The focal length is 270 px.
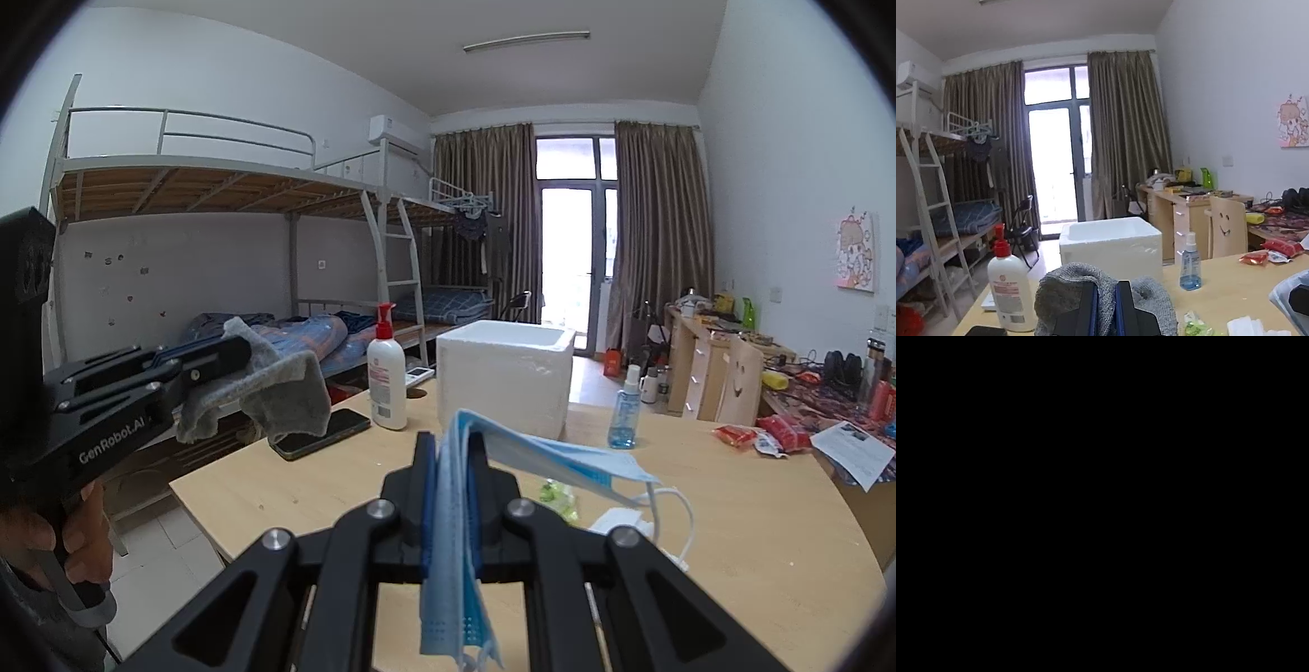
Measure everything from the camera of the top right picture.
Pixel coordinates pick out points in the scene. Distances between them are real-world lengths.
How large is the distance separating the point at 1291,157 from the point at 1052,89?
3472mm

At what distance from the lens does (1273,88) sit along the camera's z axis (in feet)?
5.002

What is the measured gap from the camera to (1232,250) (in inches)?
44.79

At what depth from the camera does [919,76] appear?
2.880 meters

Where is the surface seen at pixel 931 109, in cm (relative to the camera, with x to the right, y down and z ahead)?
(-252.0, -98.9, 344.7)

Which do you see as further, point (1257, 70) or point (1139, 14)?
point (1139, 14)

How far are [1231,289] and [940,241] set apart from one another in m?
2.526

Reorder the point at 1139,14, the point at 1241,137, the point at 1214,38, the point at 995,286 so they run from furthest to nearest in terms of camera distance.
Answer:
the point at 1139,14 > the point at 1214,38 > the point at 1241,137 > the point at 995,286

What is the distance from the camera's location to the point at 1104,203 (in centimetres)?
382.9

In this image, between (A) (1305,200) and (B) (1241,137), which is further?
(B) (1241,137)

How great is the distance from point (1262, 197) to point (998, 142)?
125.87 inches

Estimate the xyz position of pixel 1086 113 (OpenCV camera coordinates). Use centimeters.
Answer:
(-22.8, -82.7, 407.0)

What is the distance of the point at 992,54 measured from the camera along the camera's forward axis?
386.0 centimetres

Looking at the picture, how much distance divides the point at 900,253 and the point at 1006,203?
95.83 inches

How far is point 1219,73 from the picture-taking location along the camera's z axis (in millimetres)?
2260

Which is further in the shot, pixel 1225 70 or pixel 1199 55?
pixel 1199 55

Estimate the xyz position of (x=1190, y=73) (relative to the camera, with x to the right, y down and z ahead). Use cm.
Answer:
(98.6, -112.1, 290.2)

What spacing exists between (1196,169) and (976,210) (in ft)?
9.165

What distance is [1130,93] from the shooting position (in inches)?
154.39

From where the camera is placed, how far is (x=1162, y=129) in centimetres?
392.7

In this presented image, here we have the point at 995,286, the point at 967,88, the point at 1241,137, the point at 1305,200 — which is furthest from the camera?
the point at 967,88

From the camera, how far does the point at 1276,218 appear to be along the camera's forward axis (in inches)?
43.42

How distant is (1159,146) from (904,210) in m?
3.516
